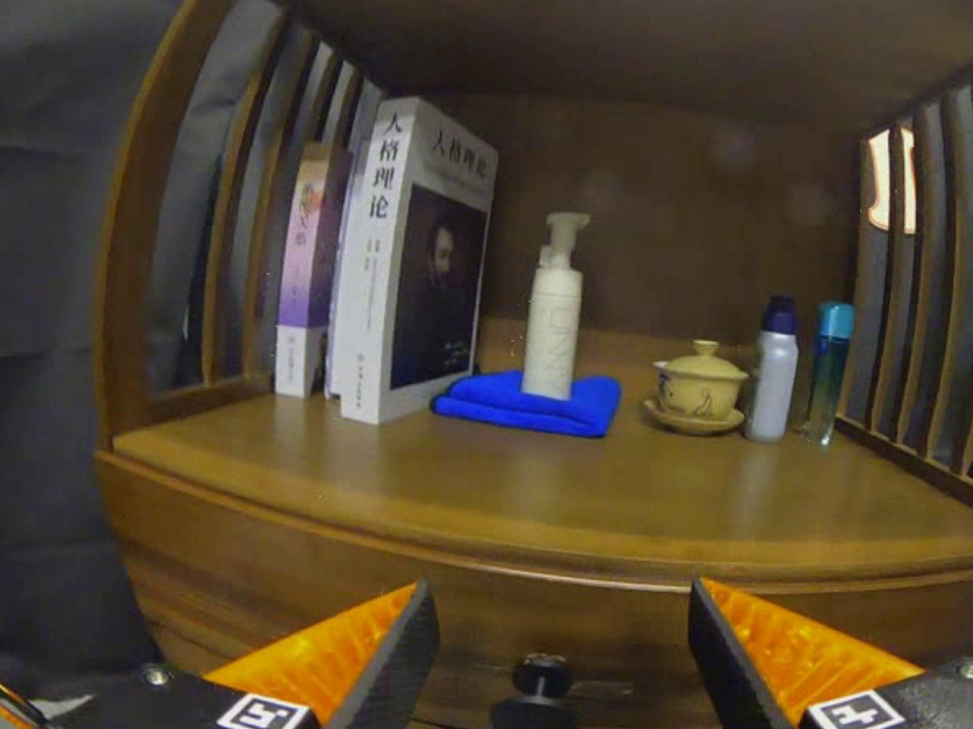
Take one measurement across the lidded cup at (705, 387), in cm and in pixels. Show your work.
Actual span ≈ 7.2 cm
Edges: (656, 382), (742, 392)
Span in pixels = √((742 − 656)² + (392 − 382)²) = 87 px
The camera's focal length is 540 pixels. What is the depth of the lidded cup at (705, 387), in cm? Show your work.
Distance from the camera = focal length × actual span ÷ span in pixels = 540 × 7.2 ÷ 87 = 44.7 cm
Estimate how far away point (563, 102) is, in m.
0.52
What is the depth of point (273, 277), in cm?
38.4
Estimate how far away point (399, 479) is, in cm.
27.2
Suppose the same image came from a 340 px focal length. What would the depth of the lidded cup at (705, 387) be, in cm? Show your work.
Distance from the camera = focal length × actual span ÷ span in pixels = 340 × 7.2 ÷ 87 = 28.1 cm
